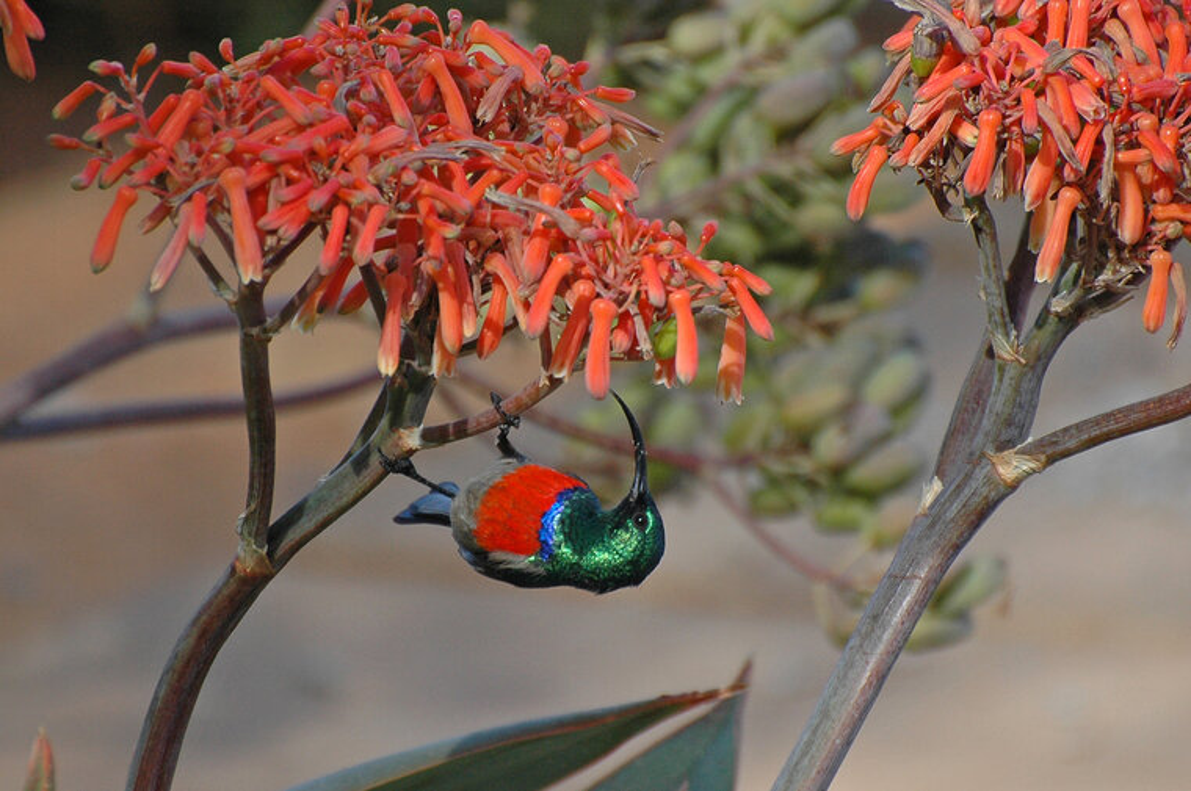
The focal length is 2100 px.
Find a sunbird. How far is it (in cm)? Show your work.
Pixel: (546, 522)
Endpoints: (386, 469), (665, 541)
Apparent size = sqrt((665 - 386)^2 + (541 - 469)^2) = 288 px
Actual size: about 7.3 cm
Depth = focal length * actual size / apparent size = 2100 * 7.3 / 288 = 53.2 cm
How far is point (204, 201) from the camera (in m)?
0.453
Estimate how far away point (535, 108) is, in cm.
49.6
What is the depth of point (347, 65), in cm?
48.6
